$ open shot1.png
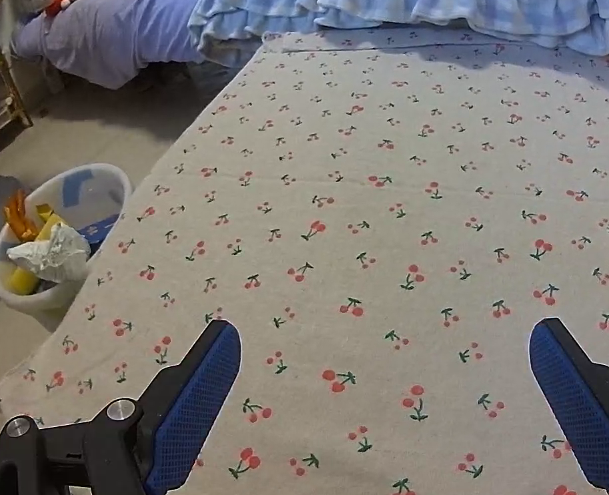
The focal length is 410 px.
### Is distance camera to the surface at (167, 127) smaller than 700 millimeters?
nope

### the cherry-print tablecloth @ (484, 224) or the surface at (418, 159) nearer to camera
the cherry-print tablecloth @ (484, 224)

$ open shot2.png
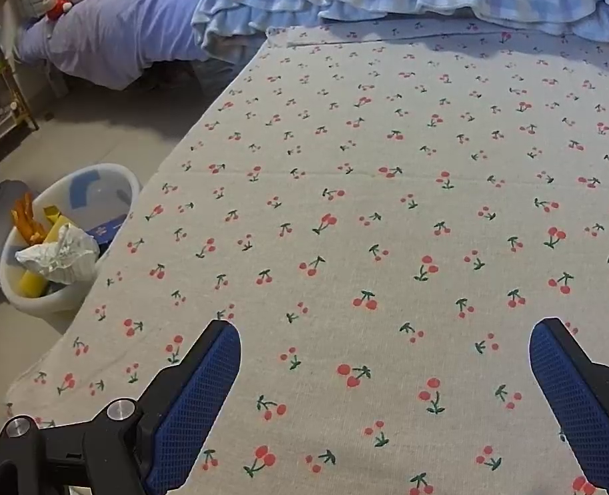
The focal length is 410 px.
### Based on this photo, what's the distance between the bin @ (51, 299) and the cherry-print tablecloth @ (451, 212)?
approx. 329 millimeters

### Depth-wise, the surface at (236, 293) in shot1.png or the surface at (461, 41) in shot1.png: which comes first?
the surface at (236, 293) in shot1.png

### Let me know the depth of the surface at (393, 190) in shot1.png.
approx. 293 millimeters

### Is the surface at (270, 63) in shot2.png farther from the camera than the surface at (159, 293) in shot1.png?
yep

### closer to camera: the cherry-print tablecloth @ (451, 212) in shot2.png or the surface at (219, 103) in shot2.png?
the cherry-print tablecloth @ (451, 212) in shot2.png

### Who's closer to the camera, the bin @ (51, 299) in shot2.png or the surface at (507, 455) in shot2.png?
the surface at (507, 455) in shot2.png

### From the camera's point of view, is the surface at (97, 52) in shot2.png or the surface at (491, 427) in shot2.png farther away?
the surface at (97, 52) in shot2.png

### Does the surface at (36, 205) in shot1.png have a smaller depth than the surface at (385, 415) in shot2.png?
nope

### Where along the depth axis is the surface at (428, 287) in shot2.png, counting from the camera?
approx. 227 millimeters

